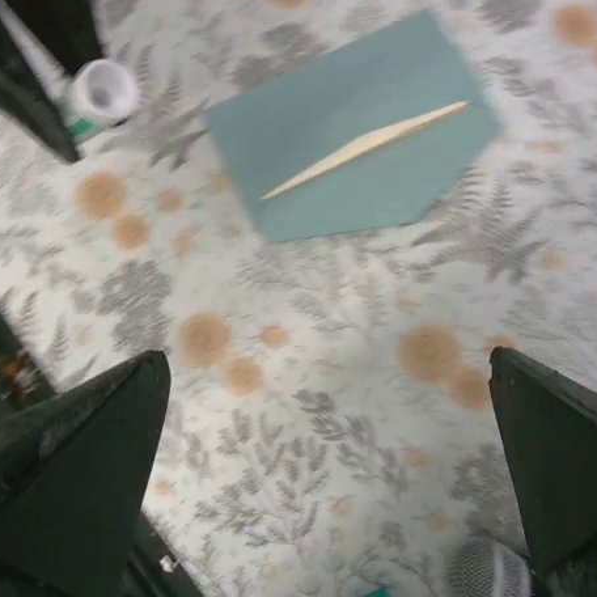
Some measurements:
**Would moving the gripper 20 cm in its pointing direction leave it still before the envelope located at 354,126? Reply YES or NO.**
YES

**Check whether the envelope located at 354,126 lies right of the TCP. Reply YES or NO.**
YES

